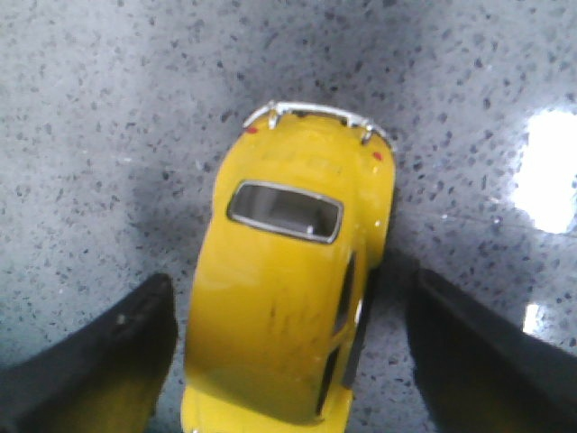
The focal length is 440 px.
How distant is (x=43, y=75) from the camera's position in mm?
151

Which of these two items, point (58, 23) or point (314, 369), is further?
point (58, 23)

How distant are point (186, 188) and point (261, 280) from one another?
0.189 feet

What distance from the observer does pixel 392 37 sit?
0.118 m

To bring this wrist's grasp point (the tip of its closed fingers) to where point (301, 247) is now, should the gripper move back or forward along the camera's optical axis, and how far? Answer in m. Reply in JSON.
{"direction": "back", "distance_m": 0.020}

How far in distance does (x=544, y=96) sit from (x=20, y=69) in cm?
16.2

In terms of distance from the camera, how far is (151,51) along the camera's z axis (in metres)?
0.139

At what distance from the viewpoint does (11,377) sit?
0.065 metres

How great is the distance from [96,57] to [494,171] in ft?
0.409

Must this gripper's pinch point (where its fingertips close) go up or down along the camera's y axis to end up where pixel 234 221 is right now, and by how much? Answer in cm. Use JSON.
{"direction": "up", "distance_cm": 2.8}

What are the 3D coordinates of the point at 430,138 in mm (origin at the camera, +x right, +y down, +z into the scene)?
(38, -16, 120)

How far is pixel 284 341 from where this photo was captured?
0.319 feet

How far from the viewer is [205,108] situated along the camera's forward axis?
0.448 ft

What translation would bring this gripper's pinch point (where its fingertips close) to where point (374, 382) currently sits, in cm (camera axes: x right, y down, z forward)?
(2.6, 2.3, 2.0)

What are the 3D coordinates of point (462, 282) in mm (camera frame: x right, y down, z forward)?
(48, 23, 124)

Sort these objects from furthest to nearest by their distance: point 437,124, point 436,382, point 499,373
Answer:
point 437,124, point 436,382, point 499,373

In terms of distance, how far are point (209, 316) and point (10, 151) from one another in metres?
0.110

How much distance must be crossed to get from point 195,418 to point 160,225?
60mm

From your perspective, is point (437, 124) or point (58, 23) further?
point (58, 23)

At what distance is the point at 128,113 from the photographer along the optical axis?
5.68 inches

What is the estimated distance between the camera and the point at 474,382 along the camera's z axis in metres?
0.080

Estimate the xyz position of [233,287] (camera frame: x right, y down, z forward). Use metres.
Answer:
(-0.012, 0.020, 0.099)

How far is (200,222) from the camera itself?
14.4 cm

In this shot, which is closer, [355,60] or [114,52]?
[355,60]

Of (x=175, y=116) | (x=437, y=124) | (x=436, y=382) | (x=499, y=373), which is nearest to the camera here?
(x=499, y=373)

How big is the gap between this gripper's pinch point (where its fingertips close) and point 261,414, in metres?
0.022

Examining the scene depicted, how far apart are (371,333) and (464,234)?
0.040m
